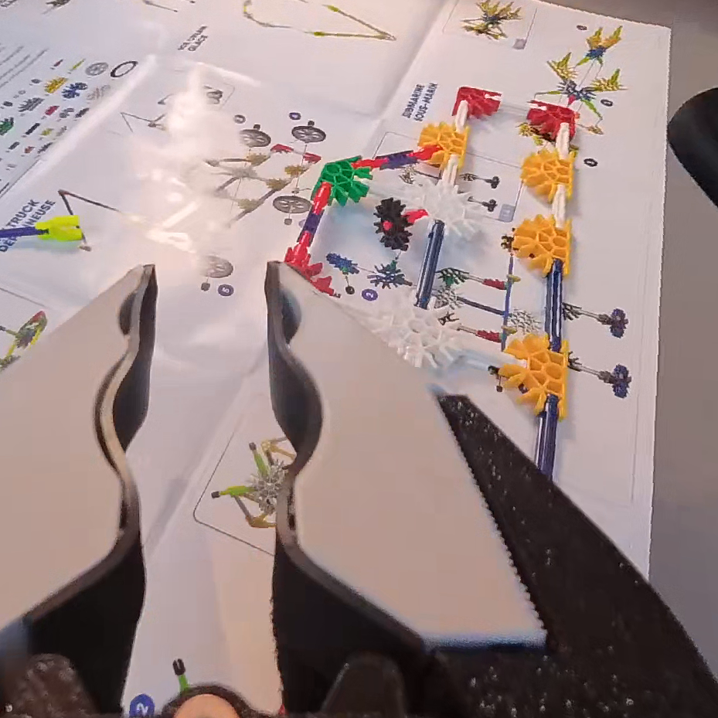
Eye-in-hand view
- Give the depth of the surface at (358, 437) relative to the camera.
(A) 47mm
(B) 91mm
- B
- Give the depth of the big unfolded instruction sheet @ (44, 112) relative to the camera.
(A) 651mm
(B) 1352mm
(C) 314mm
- C
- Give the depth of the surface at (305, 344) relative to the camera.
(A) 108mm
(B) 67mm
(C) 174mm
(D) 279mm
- A
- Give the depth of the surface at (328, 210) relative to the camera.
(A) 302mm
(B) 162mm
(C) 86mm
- A
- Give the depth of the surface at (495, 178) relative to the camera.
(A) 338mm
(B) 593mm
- A
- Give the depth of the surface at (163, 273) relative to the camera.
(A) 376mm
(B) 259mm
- B
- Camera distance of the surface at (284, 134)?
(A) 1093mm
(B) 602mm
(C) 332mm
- C
